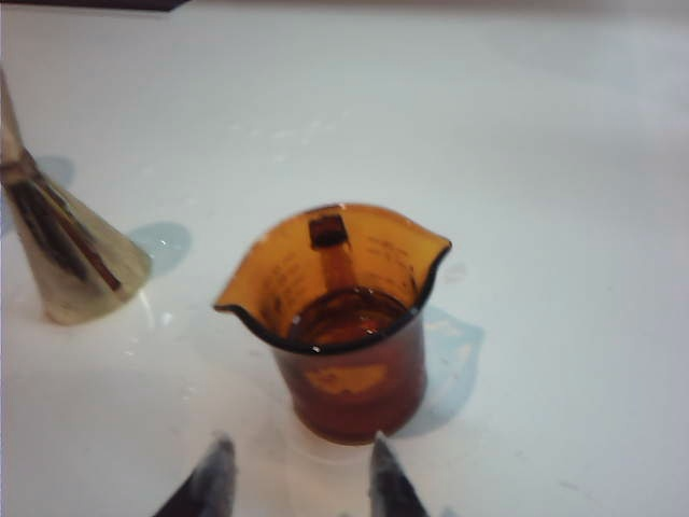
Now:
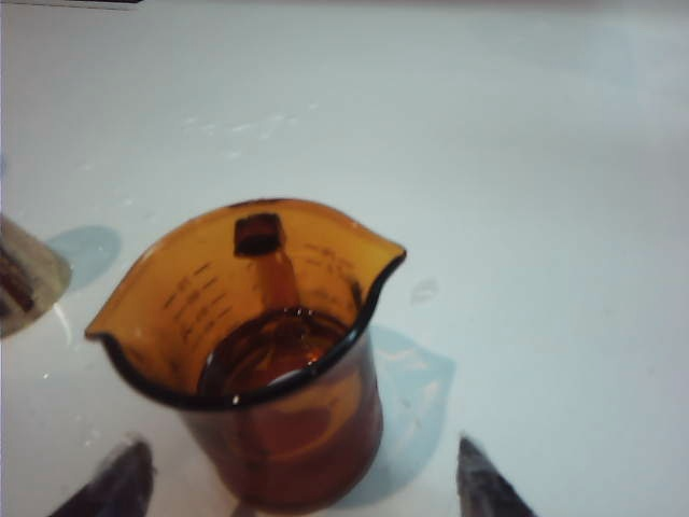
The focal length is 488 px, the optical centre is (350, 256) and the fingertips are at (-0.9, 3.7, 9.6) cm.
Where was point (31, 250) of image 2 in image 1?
[120, 243]
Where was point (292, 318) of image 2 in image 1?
[352, 295]
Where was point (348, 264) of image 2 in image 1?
[403, 253]
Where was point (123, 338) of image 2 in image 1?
[244, 307]
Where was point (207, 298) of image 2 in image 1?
[291, 280]
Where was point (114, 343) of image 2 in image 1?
[242, 310]
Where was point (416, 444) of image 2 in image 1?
[454, 391]
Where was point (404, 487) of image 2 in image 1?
[446, 422]
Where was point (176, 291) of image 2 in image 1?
[271, 274]
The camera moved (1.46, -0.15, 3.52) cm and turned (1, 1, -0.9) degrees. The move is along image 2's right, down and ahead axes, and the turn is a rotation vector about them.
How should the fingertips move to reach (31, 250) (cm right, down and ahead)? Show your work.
Same point in image 1: (120, 243)
Lens distortion: small
With the camera's turn undone = (120, 243) rotated by (-1, -1, 0.9) degrees = (110, 248)
Shift in x = 110 - 31 = 79 px
Pixels from centre = 110 - 350 = -240 px
Depth = (focal length * move right - pixels from centre * move ahead) / shift = (488 * 1.46 - (-240) * 3.52) / 79 = (712.48 - (-844.8)) / 79 = 1557.28 / 79 = 19.7 cm
Right of the camera = (x - centre x) * depth / focal length = (31 - 350) * 19.7 / 488 = -12.9 cm
Down from the camera = (y - centre y) * depth / focal length = (250 - 256) * 19.7 / 488 = -0.2 cm
From the fingertips = (right, down, depth) - fingertips = (-12.9, -0.2, 19.7) - (-0.9, 3.7, 9.6) = (-12.0, -3.9, 10.1) cm
Between the fingers? no
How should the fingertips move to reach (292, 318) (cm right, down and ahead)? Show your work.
Same point in image 1: (352, 295)
Lens distortion: small
With the camera's turn undone = (352, 295) rotated by (-1, -1, 0.9) degrees = (343, 304)
Shift in x = 343 - 292 = 51 px
Pixels from centre = 343 - 350 = -7 px
Depth = (focal length * move right - pixels from centre * move ahead) / shift = (488 * 1.46 - (-7) * 3.52) / 51 = (712.48 - (-24.64)) / 51 = 737.12 / 51 = 14.5 cm
Right of the camera = (x - centre x) * depth / focal length = (292 - 350) * 14.5 / 488 = -1.7 cm
Down from the camera = (y - centre y) * depth / focal length = (318 - 256) * 14.5 / 488 = 1.8 cm
From the fingertips = (right, down, depth) - fingertips = (-1.7, 1.8, 14.5) - (-0.9, 3.7, 9.6) = (-0.8, -1.9, 4.9) cm
Between the fingers? no
